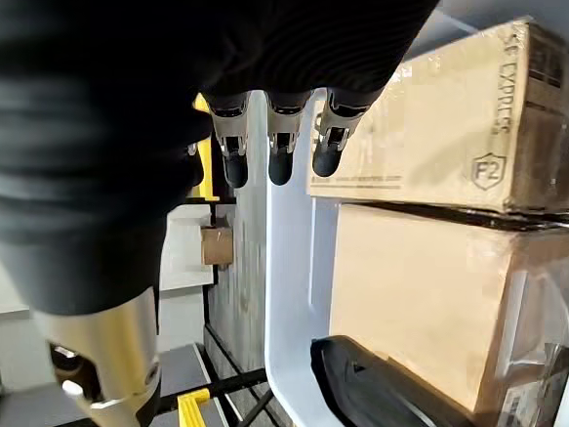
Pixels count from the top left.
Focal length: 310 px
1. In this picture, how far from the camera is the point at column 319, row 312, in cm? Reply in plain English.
The point at column 319, row 312 has a depth from the camera of 46.9 cm.
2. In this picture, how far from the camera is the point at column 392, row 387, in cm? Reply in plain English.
The point at column 392, row 387 has a depth from the camera of 29.9 cm.
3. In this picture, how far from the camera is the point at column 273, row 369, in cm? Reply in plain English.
The point at column 273, row 369 has a depth from the camera of 46.6 cm.
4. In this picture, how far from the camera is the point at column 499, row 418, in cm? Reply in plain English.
The point at column 499, row 418 has a depth from the camera of 25.7 cm.
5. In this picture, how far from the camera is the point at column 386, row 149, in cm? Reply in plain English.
The point at column 386, row 149 has a depth from the camera of 30.4 cm.
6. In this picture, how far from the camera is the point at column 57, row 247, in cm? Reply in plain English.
The point at column 57, row 247 has a depth from the camera of 4.3 cm.
